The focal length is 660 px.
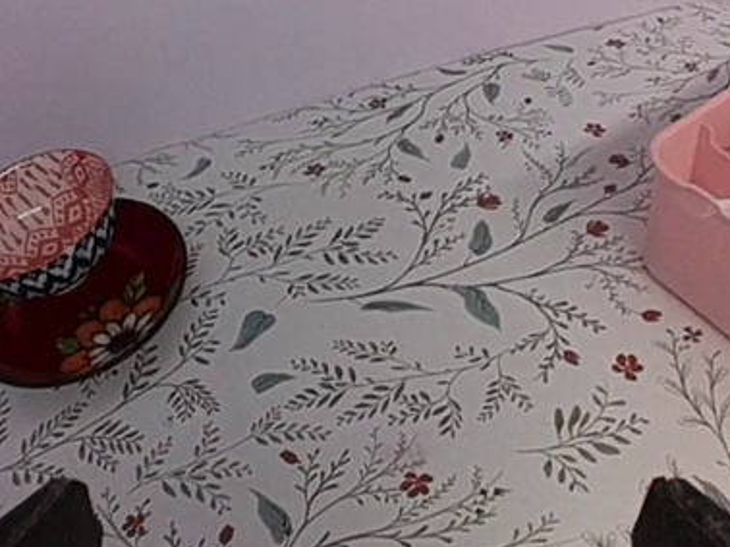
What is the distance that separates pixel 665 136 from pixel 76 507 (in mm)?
331

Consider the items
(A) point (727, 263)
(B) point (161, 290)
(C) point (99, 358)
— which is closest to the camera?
(A) point (727, 263)

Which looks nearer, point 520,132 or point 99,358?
point 99,358

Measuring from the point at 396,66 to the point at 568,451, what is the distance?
358 millimetres

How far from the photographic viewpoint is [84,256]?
35.6cm

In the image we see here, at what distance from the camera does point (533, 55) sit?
21.67 inches

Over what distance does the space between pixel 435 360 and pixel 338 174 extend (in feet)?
0.57

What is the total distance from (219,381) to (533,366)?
0.17 metres

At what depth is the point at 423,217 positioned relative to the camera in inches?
16.72

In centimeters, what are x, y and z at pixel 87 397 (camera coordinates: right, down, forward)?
(-15.8, 7.4, 35.3)

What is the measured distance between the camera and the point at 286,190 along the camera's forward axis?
0.46 m

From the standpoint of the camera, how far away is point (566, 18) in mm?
564

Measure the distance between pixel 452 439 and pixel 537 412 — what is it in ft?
0.15

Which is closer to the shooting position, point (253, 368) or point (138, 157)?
point (253, 368)

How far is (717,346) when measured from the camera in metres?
0.33

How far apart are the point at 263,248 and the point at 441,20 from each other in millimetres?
255

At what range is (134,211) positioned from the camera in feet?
1.40

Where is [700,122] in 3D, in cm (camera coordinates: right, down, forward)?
(19.5, -8.3, 34.0)

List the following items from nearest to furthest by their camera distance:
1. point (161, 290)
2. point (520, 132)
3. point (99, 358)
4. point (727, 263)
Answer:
point (727, 263)
point (99, 358)
point (161, 290)
point (520, 132)

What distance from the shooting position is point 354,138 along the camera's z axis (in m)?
0.49

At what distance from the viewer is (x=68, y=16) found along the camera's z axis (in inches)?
16.03

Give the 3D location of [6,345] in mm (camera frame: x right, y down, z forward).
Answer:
(-220, 49, 366)
